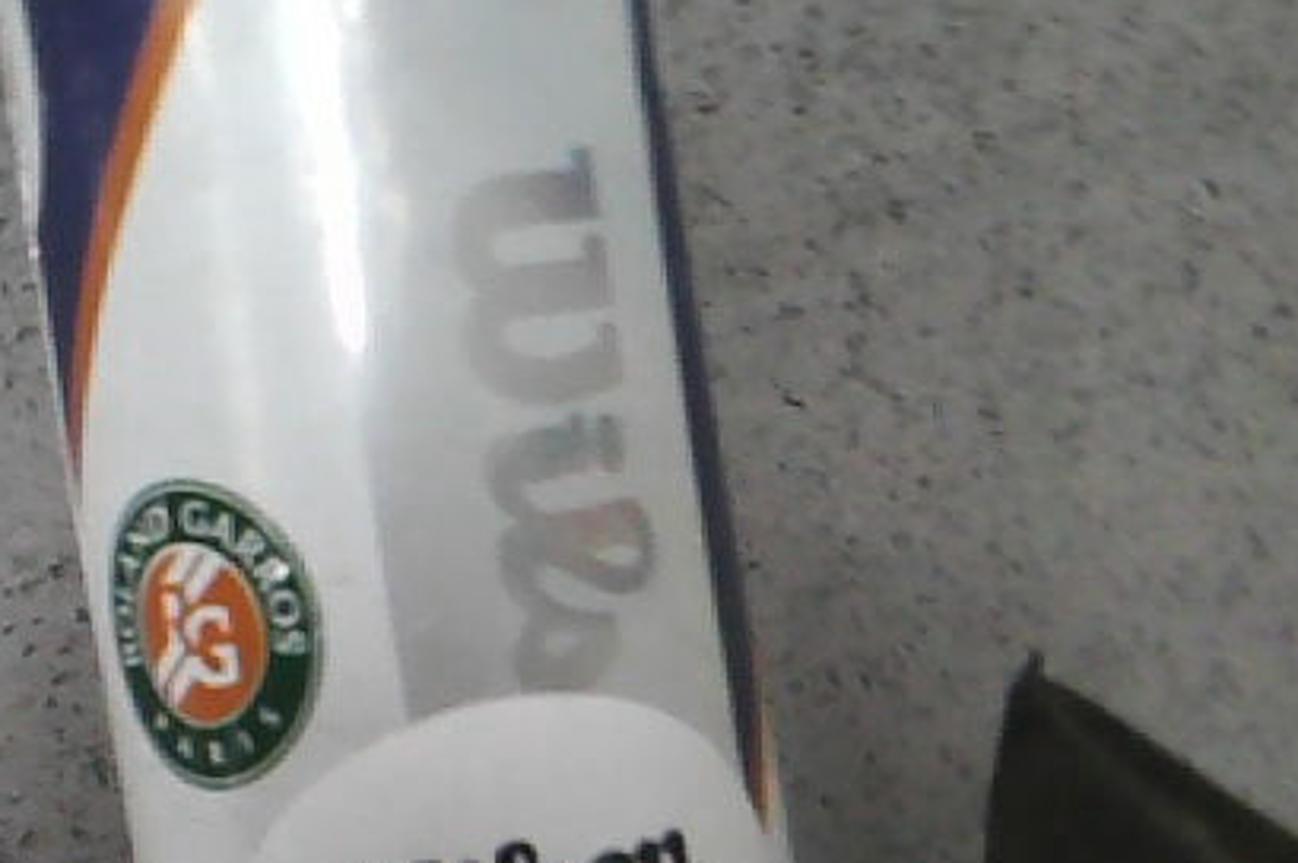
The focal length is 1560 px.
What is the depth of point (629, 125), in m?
0.16
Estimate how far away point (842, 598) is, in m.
0.23
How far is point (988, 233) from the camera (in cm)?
24.0
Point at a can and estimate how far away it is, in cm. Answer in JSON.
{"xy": [439, 744], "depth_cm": 14.7}
